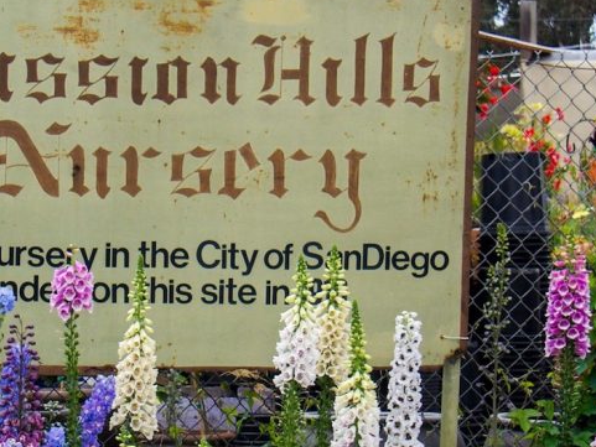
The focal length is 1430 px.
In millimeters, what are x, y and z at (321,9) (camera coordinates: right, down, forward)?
(79, -741, 5031)

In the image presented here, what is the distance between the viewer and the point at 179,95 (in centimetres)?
500

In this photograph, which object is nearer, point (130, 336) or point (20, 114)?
point (130, 336)

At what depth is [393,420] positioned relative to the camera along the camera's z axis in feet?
13.7

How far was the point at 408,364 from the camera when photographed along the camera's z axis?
418cm

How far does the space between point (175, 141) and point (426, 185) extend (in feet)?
2.92

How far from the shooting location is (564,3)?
38.4 m

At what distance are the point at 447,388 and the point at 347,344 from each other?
3.38 feet

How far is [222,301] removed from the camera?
498cm

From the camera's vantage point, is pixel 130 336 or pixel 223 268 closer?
pixel 130 336

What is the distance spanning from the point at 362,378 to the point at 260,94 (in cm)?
141

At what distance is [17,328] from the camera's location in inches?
171

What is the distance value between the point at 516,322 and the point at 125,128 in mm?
2002

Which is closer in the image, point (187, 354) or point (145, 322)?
point (145, 322)

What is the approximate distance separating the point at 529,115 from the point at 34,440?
23.2 ft

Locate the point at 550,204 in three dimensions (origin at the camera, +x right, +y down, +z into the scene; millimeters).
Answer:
(1128, -81, 6561)

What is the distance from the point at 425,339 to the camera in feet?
16.5

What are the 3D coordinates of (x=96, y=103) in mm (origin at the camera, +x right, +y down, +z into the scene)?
(-702, -419, 4974)

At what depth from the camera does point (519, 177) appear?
6368 mm

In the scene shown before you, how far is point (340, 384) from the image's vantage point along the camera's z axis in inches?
160

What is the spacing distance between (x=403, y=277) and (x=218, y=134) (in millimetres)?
816
